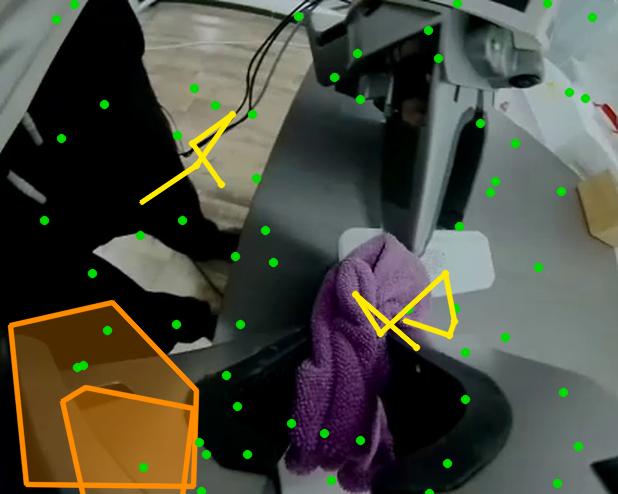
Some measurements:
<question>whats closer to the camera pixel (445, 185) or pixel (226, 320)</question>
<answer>pixel (445, 185)</answer>
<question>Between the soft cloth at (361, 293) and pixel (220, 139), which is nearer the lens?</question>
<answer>the soft cloth at (361, 293)</answer>
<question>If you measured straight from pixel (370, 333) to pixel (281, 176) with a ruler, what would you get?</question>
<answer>roughly 5 inches</answer>
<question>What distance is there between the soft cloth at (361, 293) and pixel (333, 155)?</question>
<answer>roughly 5 inches</answer>
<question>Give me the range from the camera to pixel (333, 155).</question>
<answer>roughly 7 inches</answer>
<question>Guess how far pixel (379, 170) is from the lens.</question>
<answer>roughly 7 inches</answer>
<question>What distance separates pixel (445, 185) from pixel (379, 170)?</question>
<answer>roughly 3 inches</answer>
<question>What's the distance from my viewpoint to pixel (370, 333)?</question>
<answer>roughly 3 inches</answer>
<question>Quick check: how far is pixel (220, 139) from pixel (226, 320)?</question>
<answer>roughly 41 inches</answer>
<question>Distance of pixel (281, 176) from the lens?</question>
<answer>roughly 6 inches</answer>
